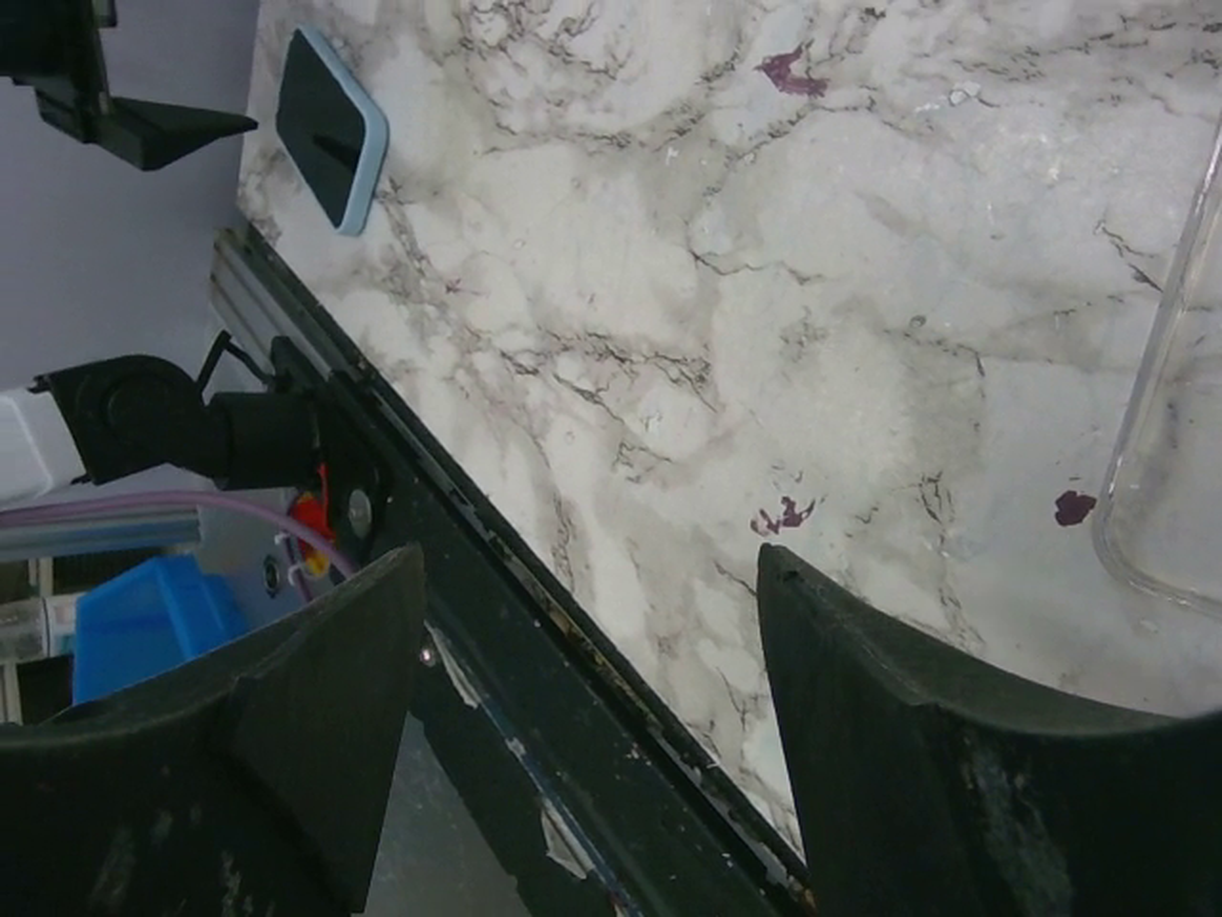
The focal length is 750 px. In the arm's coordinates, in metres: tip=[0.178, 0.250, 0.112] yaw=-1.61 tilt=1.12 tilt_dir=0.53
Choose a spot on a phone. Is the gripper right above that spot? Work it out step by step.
Phone: pixel (333, 128)
Spot straight below the gripper: (855, 526)
Offset right in the picture ≈ -0.324 m
Offset up in the picture ≈ 0.218 m
Picture right, in the arm's axes = (cos(yaw), sin(yaw)) = (cos(-1.61), sin(-1.61)) = (-0.039, -0.999)
Picture up, in the arm's axes = (-sin(yaw), cos(yaw)) = (0.999, -0.039)
Move = offset right × picture right + offset up × picture up = -0.324 × (-0.039, -0.999) + 0.218 × (0.999, -0.039) = (0.230, 0.315) m
New position = tip + move = (0.178, 0.250) + (0.230, 0.315) = (0.408, 0.565) m
Distance to move = √(0.230² + 0.315²) = 0.390 m
Lined up (within 0.02 m)? 0.390 ≥ 0.02, so no
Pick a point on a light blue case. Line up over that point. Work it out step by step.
Light blue case: pixel (371, 161)
Spot straight below the gripper: (855, 526)
Offset right in the picture ≈ -0.288 m
Offset up in the picture ≈ 0.189 m
Picture right, in the arm's axes = (cos(yaw), sin(yaw)) = (cos(-1.61), sin(-1.61)) = (-0.039, -0.999)
Picture up, in the arm's axes = (-sin(yaw), cos(yaw)) = (0.999, -0.039)
Move = offset right × picture right + offset up × picture up = -0.288 × (-0.039, -0.999) + 0.189 × (0.999, -0.039) = (0.200, 0.280) m
New position = tip + move = (0.178, 0.250) + (0.200, 0.280) = (0.378, 0.530) m
Distance to move = √(0.200² + 0.280²) = 0.344 m
Lined up before the move (within 0.02 m)? 0.344 ≥ 0.02, so no
